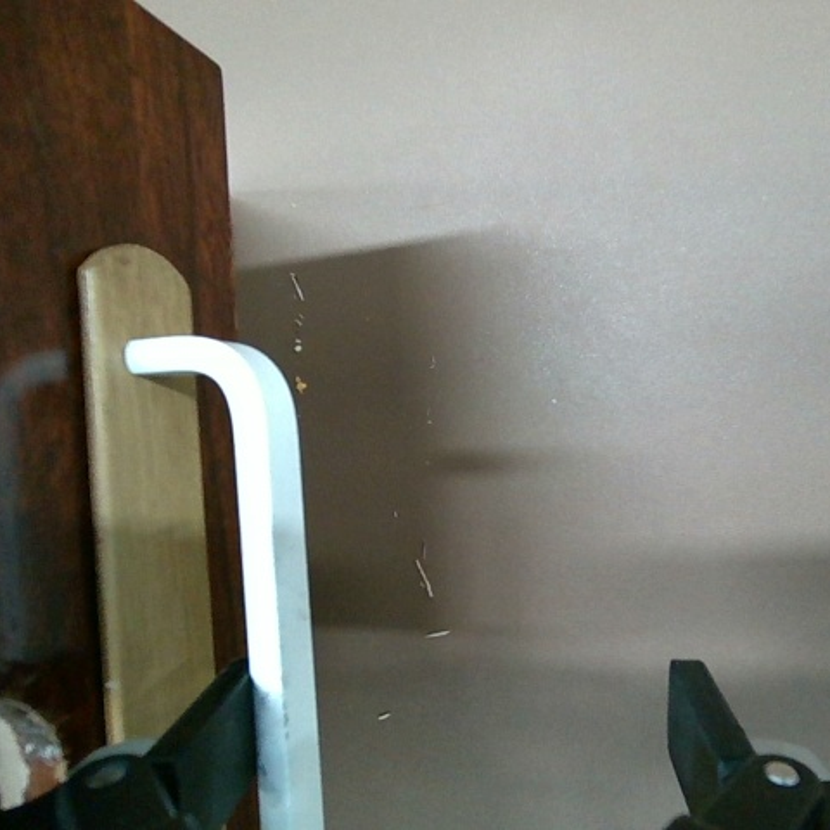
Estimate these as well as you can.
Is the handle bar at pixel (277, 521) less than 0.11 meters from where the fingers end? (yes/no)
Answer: yes
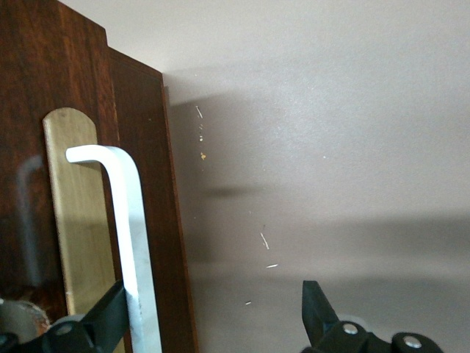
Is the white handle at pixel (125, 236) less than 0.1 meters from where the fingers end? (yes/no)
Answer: yes
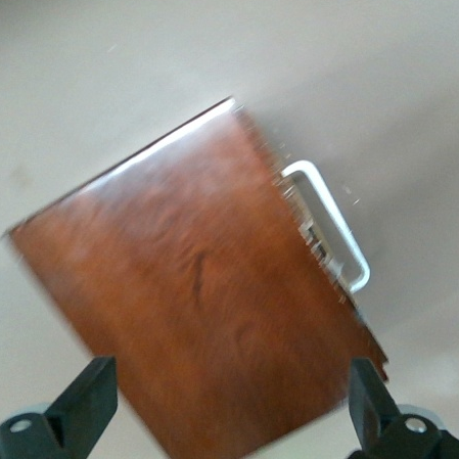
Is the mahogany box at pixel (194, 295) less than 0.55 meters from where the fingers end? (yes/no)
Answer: yes
